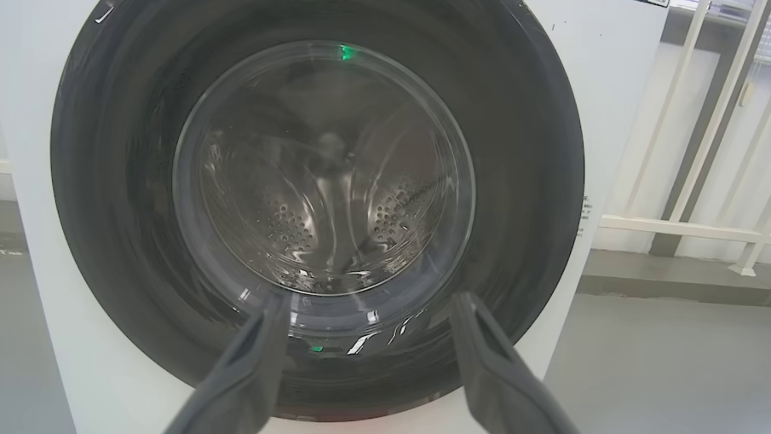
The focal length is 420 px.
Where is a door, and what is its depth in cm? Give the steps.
Position in the image: (523, 161)
Endpoints: (53, 180), (583, 180)
Span in pixels = 583 - 53 = 530 px
Real span ~ 47.1 cm
Depth = focal length * real span / span in pixels = 420 * 47.1 / 530 = 37.3 cm
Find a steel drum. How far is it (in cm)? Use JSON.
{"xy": [327, 187], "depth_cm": 44.6}
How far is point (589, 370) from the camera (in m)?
0.983
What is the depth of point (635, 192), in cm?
143.4
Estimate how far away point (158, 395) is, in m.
0.497
